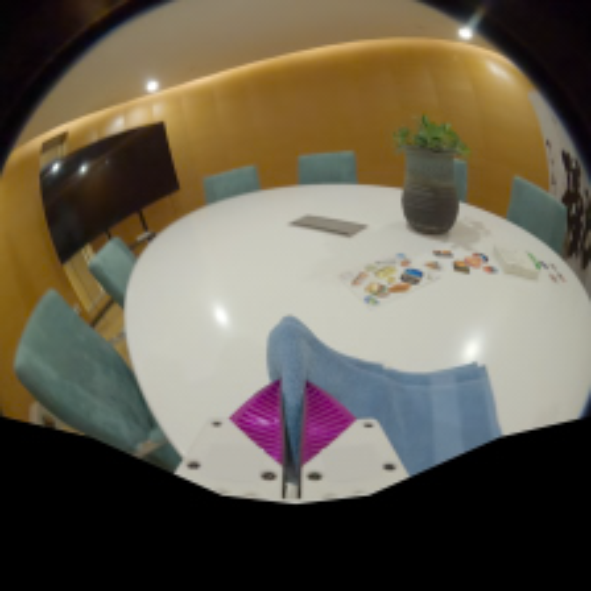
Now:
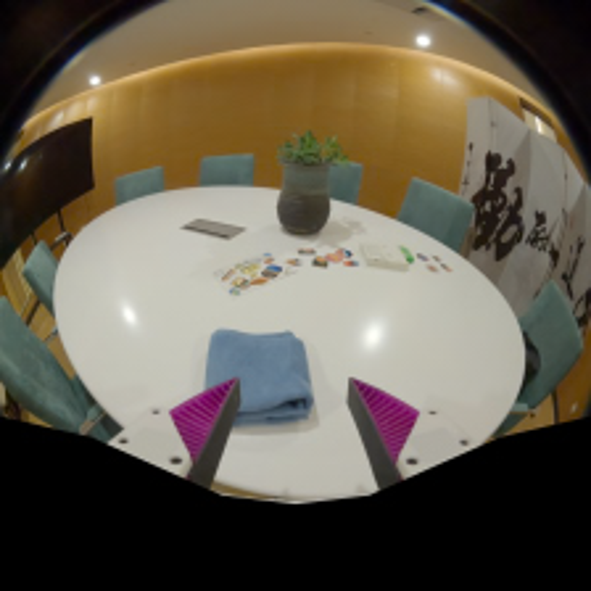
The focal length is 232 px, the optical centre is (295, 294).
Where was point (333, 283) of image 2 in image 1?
[481, 293]
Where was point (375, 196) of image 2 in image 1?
[476, 197]
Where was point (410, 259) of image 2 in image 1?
[538, 267]
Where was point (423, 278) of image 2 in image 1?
[552, 289]
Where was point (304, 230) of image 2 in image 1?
[435, 229]
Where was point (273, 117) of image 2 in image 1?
[361, 115]
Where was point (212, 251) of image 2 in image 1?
[333, 250]
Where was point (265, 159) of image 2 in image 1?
[361, 159]
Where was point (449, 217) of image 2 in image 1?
[550, 221]
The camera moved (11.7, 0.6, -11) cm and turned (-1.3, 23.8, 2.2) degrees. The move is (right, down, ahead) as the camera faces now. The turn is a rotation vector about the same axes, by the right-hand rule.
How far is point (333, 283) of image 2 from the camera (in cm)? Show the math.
In image 1: (481, 293)
Lens distortion: too large to triangulate
Depth by eye: about 63.1 cm
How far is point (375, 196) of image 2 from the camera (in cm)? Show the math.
In image 1: (476, 197)
Lens distortion: too large to triangulate
Depth by eye: about 257.6 cm
